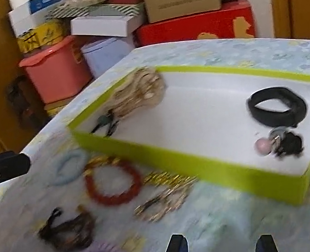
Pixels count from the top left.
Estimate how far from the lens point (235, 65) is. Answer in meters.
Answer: about 0.398 m
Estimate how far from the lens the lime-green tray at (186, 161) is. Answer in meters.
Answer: about 0.221 m
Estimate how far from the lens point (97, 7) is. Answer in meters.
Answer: about 0.846 m
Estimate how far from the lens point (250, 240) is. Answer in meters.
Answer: about 0.170 m
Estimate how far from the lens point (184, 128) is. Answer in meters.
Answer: about 0.300 m
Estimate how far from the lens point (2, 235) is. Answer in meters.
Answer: about 0.267 m
